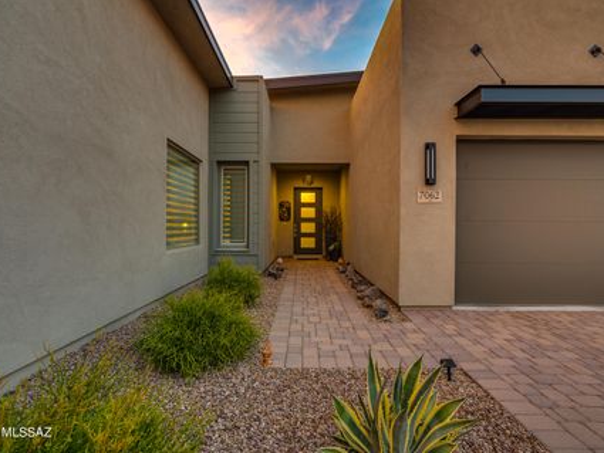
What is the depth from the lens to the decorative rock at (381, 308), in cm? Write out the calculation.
Opposite edges: (381, 298), (381, 319)
Real size across the view: about 25.1 cm
Size in pixels = 319 - 298 = 21 px
Focal length: about 290 px
Depth = focal length * real size / size in pixels = 290 * 25.1 / 21 = 346.6 cm
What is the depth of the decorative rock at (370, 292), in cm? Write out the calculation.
Opposite edges: (357, 295), (380, 291)
Real size across the view: about 35.0 cm
Size in pixels = sqrt((380 - 357)^2 + (295 - 291)^2) = 23 px
Depth = focal length * real size / size in pixels = 290 * 35.0 / 23 = 441.3 cm
